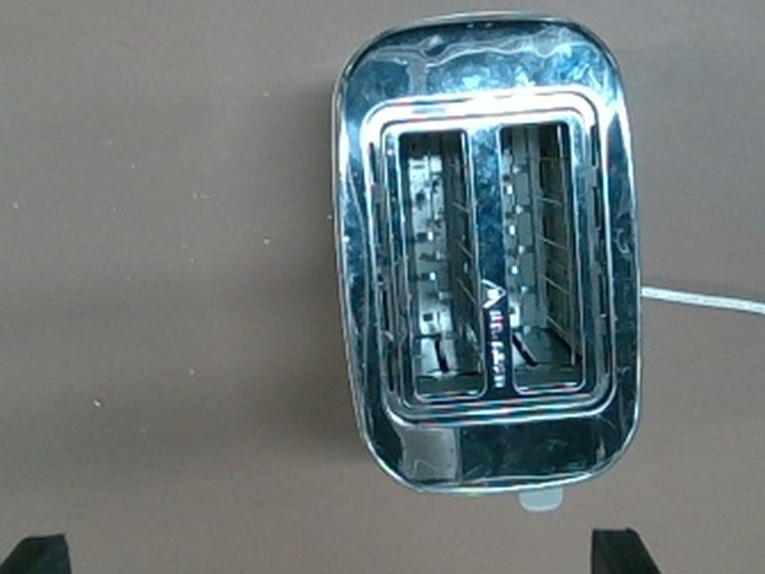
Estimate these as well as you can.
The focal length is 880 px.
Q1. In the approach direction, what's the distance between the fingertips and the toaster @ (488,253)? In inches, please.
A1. Roughly 11.4 in ahead of the tips.

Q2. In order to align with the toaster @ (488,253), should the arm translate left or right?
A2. Right, that's it.

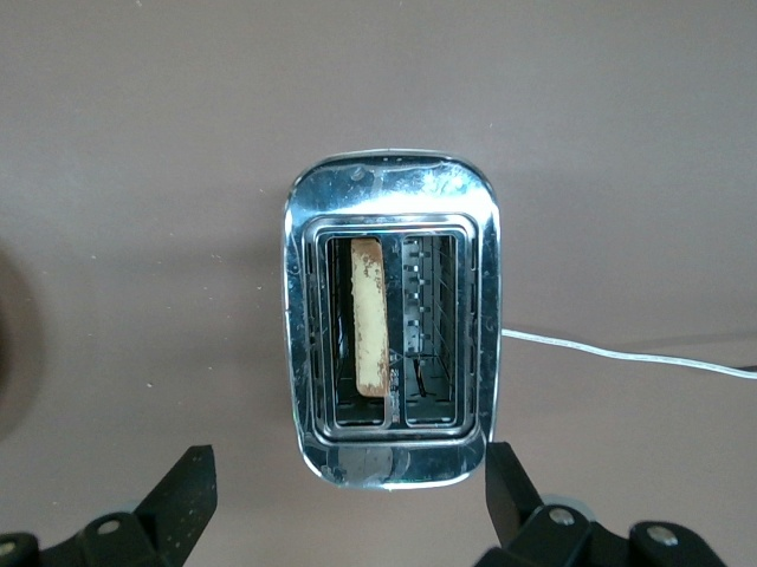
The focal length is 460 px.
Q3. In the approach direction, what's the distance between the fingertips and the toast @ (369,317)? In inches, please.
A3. Roughly 5.7 in ahead of the tips.

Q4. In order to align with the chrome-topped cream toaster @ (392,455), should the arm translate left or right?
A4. Right, that's it.

